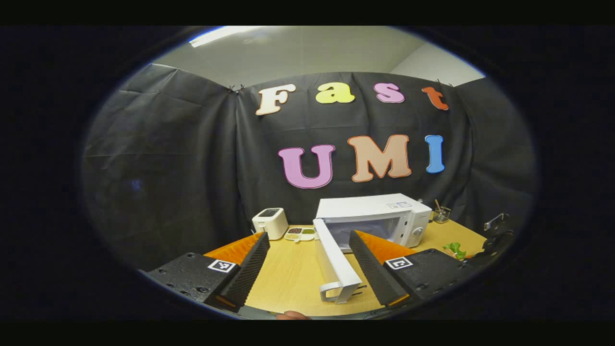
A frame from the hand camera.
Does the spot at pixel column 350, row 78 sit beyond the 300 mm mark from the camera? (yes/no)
Yes

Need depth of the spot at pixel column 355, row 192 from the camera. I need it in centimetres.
I'd estimate 77.6 cm.

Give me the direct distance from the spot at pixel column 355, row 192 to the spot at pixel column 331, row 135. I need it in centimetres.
It's about 35.7 cm.

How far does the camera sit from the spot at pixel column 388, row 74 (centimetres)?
62.0 cm or so.

